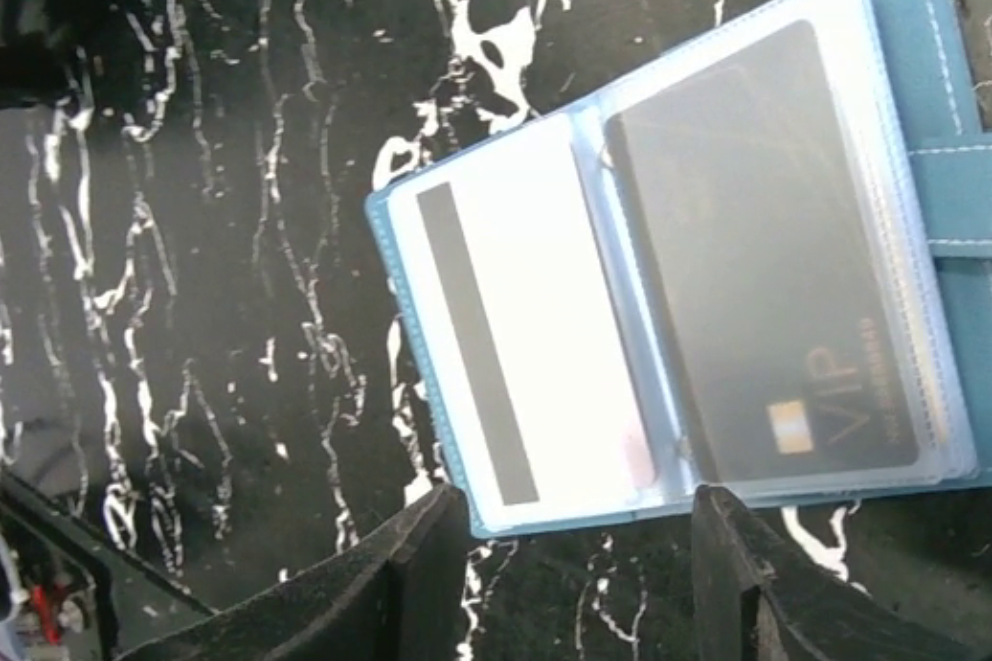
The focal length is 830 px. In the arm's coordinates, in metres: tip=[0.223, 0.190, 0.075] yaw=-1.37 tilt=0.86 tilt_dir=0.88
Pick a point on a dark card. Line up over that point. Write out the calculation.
Dark card: at (726, 146)
Going straight down, the gripper lands at: (706, 441)
Gap right in the image ≈ 0.005 m
Gap up in the image ≈ 0.063 m
Image right, in the arm's axes = (cos(yaw), sin(yaw)) = (cos(-1.37), sin(-1.37)) = (0.199, -0.980)
Image up, in the arm's axes = (-sin(yaw), cos(yaw)) = (0.980, 0.199)
Move = gap right × image right + gap up × image up = 0.005 × (0.199, -0.980) + 0.063 × (0.980, 0.199) = (0.063, 0.008) m
Goal = tip + move = (0.223, 0.190) + (0.063, 0.008) = (0.286, 0.198) m
Length of the move = √(0.063² + 0.008²) = 0.064 m
Lined up before the move (within 0.02 m)? 0.064 ≥ 0.02, so no
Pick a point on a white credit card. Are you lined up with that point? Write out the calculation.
White credit card: at (489, 213)
Going straight down, the gripper lands at: (706, 441)
Gap right in the image ≈ -0.059 m
Gap up in the image ≈ 0.050 m
Image right, in the arm's axes = (cos(yaw), sin(yaw)) = (cos(-1.37), sin(-1.37)) = (0.199, -0.980)
Image up, in the arm's axes = (-sin(yaw), cos(yaw)) = (0.980, 0.199)
Move = gap right × image right + gap up × image up = -0.059 × (0.199, -0.980) + 0.050 × (0.980, 0.199) = (0.037, 0.068) m
Goal = tip + move = (0.223, 0.190) + (0.037, 0.068) = (0.260, 0.258) m
Length of the move = √(0.037² + 0.068²) = 0.077 m
Lined up (within 0.02 m)? 0.077 ≥ 0.02, so no
